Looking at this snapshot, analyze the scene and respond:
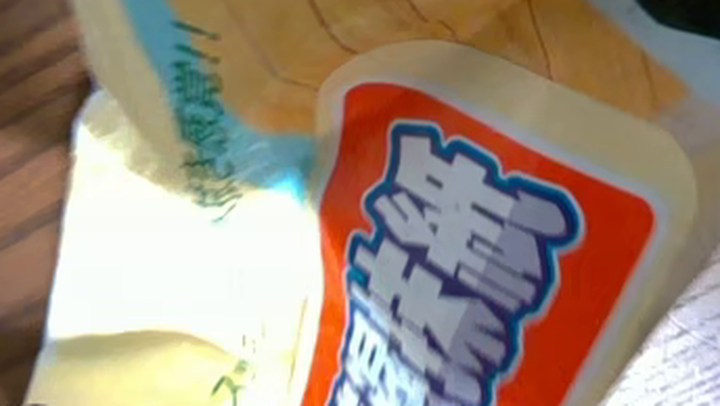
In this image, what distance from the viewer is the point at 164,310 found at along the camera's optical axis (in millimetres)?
141

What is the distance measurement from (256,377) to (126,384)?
0.090 feet

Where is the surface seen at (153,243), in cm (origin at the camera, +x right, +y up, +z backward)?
(-4.1, -0.8, -13.6)

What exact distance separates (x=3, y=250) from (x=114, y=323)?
0.026 metres

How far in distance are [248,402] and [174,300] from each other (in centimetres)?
2.6

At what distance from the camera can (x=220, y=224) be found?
0.133 m

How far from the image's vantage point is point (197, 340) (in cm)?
14.2

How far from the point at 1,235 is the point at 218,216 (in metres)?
0.044

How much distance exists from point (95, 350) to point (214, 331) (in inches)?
1.03

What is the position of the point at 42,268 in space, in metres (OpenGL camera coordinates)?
(-0.064, -0.013, -0.139)

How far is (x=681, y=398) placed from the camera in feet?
0.498

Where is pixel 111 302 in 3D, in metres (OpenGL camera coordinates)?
(-0.051, -0.020, -0.141)

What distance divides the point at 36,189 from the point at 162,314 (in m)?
0.035

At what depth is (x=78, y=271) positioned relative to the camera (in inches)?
5.47

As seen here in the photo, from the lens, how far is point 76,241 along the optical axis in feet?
0.448

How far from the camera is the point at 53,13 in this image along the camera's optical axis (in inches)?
4.76

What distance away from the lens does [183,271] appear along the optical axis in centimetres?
13.8

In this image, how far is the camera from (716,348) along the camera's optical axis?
14.7 cm
